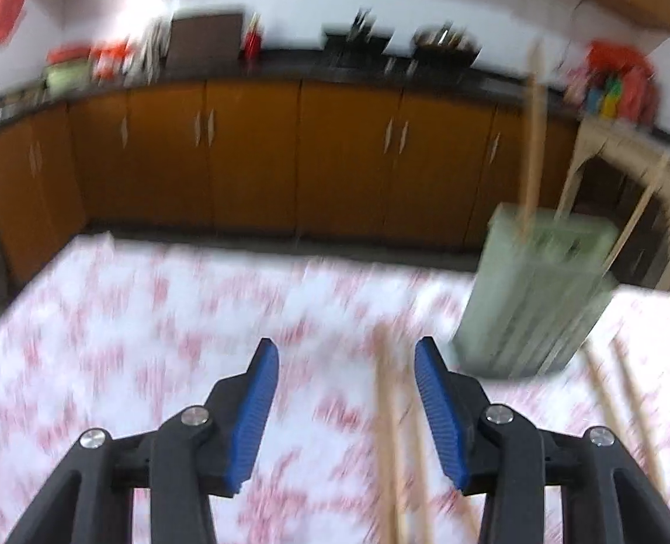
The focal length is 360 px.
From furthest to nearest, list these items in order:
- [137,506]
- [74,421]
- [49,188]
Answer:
[49,188] → [74,421] → [137,506]

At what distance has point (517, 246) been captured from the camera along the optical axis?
0.739 ft

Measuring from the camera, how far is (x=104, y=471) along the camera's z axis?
0.184 feet

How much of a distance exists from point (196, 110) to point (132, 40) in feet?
2.94

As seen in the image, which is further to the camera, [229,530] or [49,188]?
[49,188]

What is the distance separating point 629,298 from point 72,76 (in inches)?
94.46

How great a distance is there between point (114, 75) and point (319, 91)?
4.111ft

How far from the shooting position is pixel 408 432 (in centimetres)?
26.4

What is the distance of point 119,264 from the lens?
1.338ft

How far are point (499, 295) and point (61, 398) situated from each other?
1.270 feet

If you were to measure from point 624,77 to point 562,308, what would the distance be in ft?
6.39

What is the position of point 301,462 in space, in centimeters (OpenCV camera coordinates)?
(-2.6, 14.2, 23.9)

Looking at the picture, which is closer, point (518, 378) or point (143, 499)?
point (143, 499)

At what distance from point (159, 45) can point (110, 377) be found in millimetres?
1973

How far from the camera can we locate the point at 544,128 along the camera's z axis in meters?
1.21

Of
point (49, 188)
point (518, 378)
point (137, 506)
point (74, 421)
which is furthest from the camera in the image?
point (49, 188)

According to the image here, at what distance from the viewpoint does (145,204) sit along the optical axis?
1.52m

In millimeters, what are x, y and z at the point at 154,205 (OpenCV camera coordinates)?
(-857, -306, 1527)

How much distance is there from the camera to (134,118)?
1.27m

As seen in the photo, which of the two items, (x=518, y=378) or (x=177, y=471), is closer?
(x=177, y=471)

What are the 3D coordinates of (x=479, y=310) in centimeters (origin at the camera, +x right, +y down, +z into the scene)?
(12.0, 3.3, 28.1)

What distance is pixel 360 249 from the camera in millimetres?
1616

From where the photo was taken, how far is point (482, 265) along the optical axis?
276 millimetres
